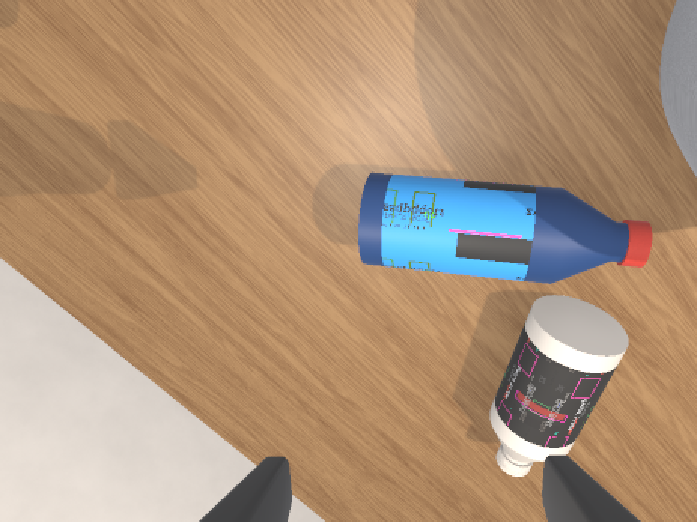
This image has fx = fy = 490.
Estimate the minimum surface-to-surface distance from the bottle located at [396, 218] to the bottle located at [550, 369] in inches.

1

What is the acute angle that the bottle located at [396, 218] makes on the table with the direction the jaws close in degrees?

3

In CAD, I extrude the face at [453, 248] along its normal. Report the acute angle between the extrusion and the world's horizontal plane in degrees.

88

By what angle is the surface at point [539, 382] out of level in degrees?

32

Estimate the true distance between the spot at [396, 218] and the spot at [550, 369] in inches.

6

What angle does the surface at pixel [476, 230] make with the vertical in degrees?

68

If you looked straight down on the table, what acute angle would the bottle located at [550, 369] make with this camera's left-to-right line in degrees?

82

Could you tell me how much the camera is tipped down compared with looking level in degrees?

58

